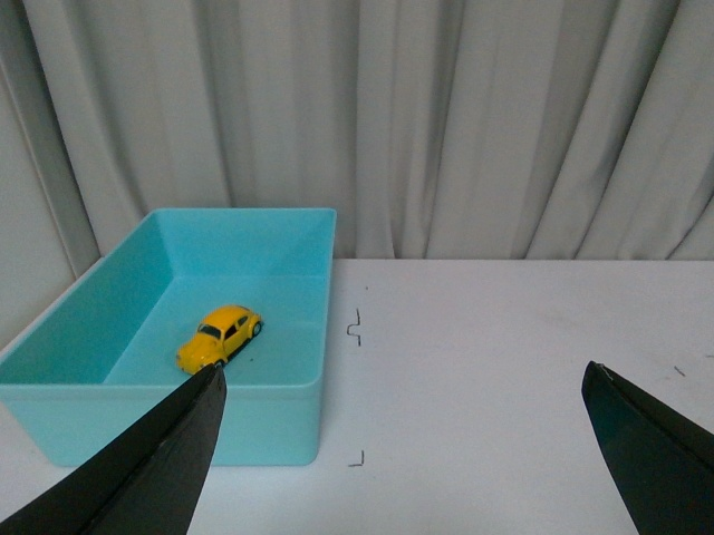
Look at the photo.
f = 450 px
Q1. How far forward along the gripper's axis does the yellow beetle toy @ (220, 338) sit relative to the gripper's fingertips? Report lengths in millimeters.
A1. Still 264 millimetres.

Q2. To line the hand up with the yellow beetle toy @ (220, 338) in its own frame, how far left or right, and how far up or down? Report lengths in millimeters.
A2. It's 140 millimetres left and 199 millimetres down.

